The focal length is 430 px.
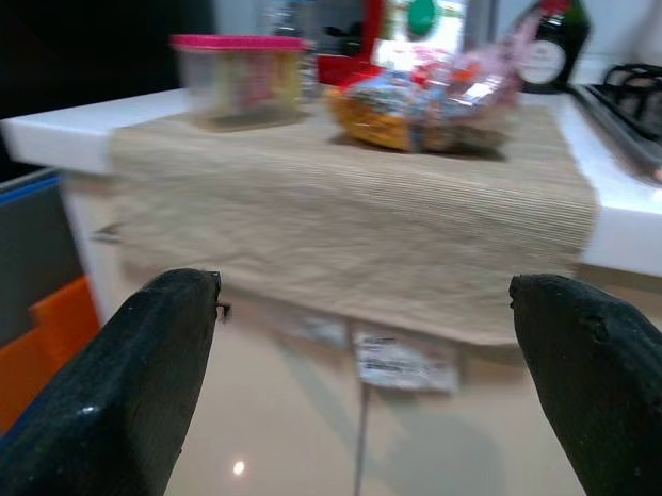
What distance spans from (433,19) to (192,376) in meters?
0.357

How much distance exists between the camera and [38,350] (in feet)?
1.585

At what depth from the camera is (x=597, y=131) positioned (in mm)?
386

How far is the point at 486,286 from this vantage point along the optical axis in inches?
10.07

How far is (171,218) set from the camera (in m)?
0.326

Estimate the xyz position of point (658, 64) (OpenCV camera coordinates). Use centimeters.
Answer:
(36.1, -20.3, 47.1)

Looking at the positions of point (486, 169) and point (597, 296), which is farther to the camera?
point (486, 169)

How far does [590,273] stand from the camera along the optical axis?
0.250 metres

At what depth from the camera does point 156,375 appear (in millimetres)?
65

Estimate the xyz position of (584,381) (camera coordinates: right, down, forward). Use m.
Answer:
(0.043, 0.023, 0.072)

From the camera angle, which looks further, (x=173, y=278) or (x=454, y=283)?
(x=454, y=283)

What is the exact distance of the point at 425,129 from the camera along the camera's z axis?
28.0cm

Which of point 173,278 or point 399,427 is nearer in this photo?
point 173,278

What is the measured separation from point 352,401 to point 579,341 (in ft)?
1.083

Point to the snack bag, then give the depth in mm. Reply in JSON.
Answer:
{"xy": [431, 93], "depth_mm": 277}

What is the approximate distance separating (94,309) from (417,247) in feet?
1.420

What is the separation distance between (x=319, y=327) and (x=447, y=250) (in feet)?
0.456

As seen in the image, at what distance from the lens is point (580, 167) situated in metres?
0.284
